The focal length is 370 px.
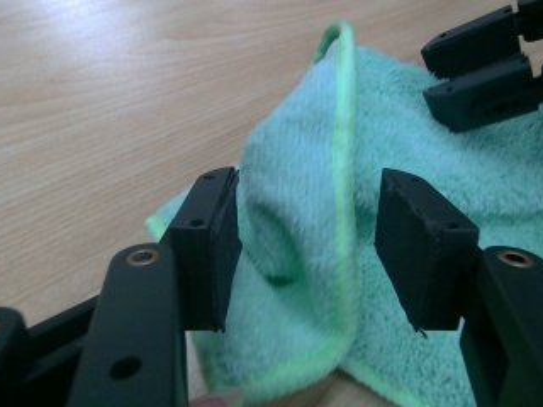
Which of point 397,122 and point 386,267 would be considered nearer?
point 386,267

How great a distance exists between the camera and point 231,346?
95 mm

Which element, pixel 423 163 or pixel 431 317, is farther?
pixel 423 163

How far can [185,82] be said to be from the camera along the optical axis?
0.605ft

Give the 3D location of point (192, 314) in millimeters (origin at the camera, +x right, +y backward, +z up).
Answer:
(-17, -82, -25)

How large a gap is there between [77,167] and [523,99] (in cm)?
18.2

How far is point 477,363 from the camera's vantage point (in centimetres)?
6.7

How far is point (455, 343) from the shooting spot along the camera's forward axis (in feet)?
0.391

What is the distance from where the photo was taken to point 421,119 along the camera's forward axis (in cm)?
16.8

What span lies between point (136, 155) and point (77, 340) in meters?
0.104

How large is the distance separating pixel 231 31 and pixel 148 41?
46 millimetres

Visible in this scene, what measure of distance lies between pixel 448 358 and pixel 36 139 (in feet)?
0.597

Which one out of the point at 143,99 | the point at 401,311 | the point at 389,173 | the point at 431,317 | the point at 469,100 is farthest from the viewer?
the point at 143,99

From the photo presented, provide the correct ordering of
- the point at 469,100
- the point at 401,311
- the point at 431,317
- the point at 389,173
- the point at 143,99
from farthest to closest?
the point at 143,99 > the point at 469,100 > the point at 401,311 > the point at 389,173 > the point at 431,317

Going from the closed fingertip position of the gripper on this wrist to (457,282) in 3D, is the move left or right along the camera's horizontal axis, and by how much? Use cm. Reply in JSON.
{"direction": "right", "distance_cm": 3.0}

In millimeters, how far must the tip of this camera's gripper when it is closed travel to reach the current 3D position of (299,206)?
7

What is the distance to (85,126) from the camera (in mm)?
165

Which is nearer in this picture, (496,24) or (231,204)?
(231,204)

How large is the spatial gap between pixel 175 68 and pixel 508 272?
0.174 metres

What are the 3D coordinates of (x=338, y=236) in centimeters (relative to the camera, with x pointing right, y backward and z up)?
(1.9, -10.2, -0.9)

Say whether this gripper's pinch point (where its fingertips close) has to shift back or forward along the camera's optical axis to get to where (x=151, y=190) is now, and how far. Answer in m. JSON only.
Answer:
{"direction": "forward", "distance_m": 0.044}

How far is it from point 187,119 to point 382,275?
0.110 m

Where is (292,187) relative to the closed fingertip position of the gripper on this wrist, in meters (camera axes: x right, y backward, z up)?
(-0.002, -0.007, 0.000)

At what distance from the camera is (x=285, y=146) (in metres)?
0.120

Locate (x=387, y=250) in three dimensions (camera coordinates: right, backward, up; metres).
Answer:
(0.031, -0.097, -0.012)

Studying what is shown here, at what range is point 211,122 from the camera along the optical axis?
172 mm

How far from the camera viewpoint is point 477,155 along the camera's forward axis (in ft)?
0.529
